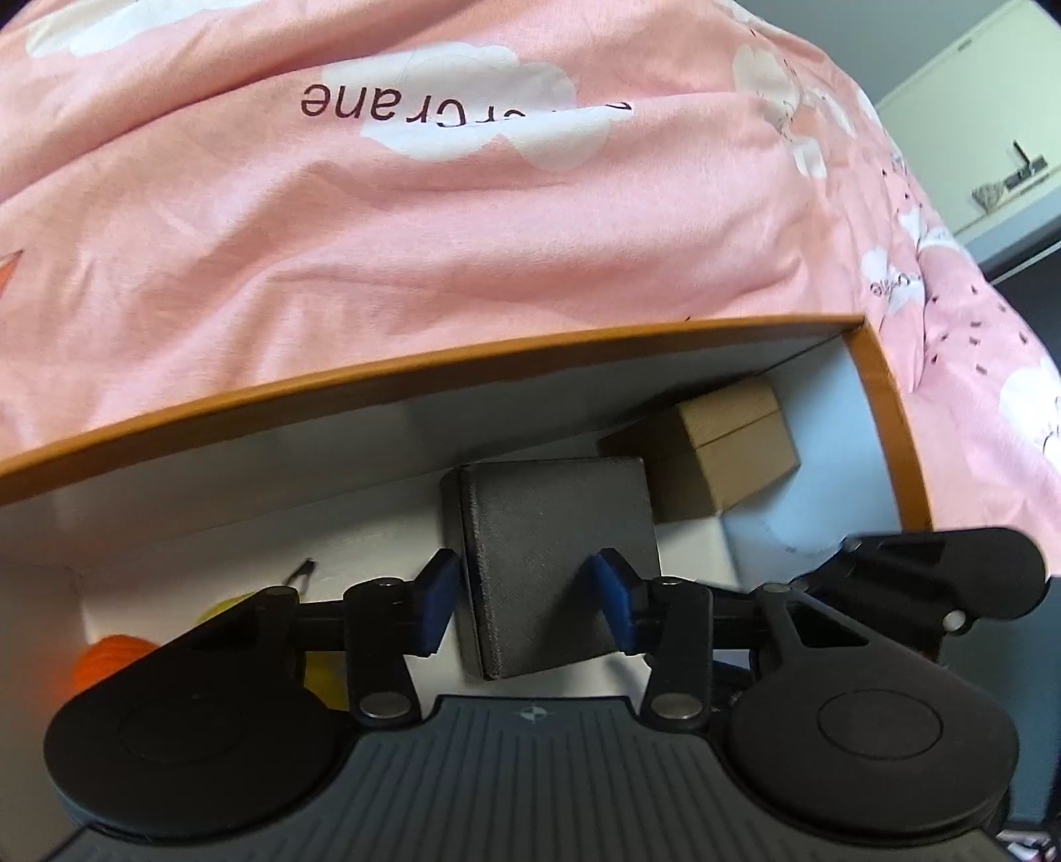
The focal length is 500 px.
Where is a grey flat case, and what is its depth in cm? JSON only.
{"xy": [557, 557], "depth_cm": 15.0}
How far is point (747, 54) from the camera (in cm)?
30.3
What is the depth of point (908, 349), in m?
0.384
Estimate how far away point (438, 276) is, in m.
0.189
